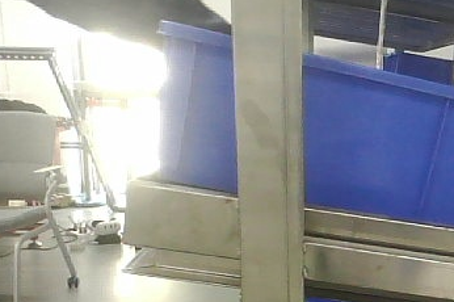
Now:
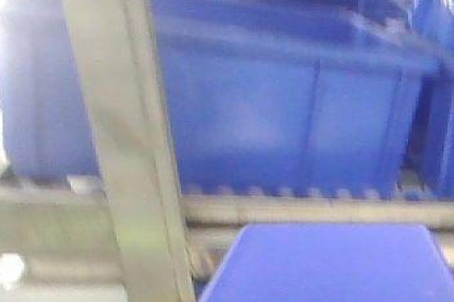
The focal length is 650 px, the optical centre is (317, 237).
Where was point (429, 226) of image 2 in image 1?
out of view
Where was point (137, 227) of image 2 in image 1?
[263, 222]
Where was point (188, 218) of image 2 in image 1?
[306, 227]
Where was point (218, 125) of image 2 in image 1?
[344, 152]
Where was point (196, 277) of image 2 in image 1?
[308, 285]
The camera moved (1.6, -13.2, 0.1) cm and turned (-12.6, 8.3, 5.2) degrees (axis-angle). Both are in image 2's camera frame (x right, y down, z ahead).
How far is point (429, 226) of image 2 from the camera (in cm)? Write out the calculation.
Match in image 1: out of view, so can't triangulate
Depth ≈ 71.5 cm
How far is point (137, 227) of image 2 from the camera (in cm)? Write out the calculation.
Match in image 1: (263, 222)
Lens distortion: small
Without the rotation = (263, 222) rotated by (12.6, -8.3, -5.2) degrees = (155, 83)
Disparity in y = 83 - 227 = -144 px
Pixels from centre = 83 - 237 = -154 px
Depth = (focal length × move down - pixels from centre × move ahead) / disparity = (650 × (-13.2) - (-154) × 0.1) / (-144) = (-8580 - (-15.4)) / (-144) = -8564.6 / (-144) = 59.5 cm
